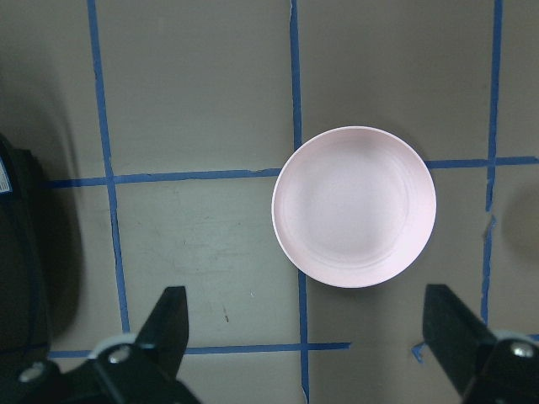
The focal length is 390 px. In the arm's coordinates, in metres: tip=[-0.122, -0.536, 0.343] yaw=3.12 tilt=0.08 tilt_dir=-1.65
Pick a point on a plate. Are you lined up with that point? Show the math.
Plate: pixel (354, 199)
Spot straight below the gripper: (290, 197)
Error right in the image ≈ 0.081 m
Error up in the image ≈ -0.005 m
Image right, in the arm's axes = (cos(yaw), sin(yaw)) = (cos(3.12), sin(3.12)) = (-1.000, 0.022)
Image up, in the arm's axes = (-sin(yaw), cos(yaw)) = (-0.022, -1.000)
Move = error right × image right + error up × image up = 0.081 × (-1.000, 0.022) + (-0.005) × (-0.022, -1.000) = (-0.081, 0.007) m
Target = tip + move = (-0.122, -0.536) + (-0.081, 0.007) = (-0.203, -0.529) m
Length of the move = √((-0.081)² + 0.007²) = 0.081 m
Lined up (within 0.02 m)? 0.081 ≥ 0.02, so no
